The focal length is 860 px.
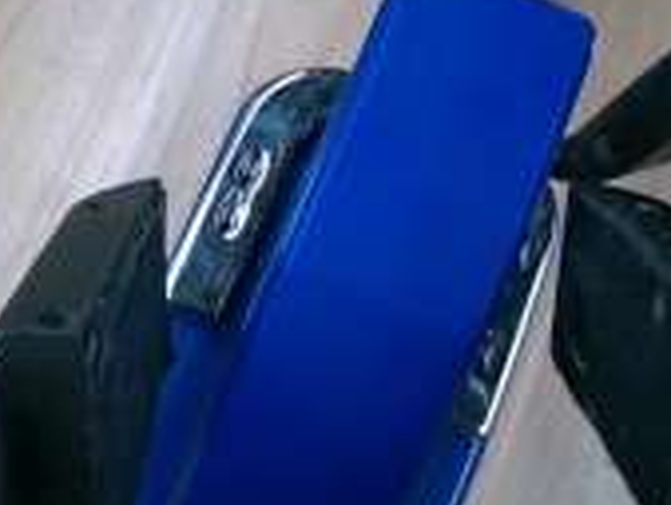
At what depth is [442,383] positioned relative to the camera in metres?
0.092

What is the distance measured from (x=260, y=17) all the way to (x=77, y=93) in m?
0.036

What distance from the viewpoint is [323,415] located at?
0.300 feet

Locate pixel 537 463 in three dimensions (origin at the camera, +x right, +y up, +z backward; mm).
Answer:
(33, -34, -144)

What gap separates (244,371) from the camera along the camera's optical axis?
8.9 cm

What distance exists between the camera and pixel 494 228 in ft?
0.304

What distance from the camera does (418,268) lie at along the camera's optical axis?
0.302 feet

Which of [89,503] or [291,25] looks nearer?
[89,503]

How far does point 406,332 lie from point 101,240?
3.3 centimetres

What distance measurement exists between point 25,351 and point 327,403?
3.3cm

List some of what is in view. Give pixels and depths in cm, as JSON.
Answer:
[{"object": "glossy blue plastic stapler", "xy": [391, 316], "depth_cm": 9.2}]

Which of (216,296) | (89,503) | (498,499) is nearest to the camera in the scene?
(89,503)

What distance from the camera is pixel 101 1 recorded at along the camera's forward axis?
0.512ft

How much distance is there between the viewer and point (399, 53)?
0.300 feet

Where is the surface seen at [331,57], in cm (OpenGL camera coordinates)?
(-0.1, 3.6, -15.9)

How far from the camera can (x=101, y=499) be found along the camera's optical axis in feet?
0.248

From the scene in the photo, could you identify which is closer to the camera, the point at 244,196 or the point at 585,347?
the point at 585,347

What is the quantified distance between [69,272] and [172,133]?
7.6cm
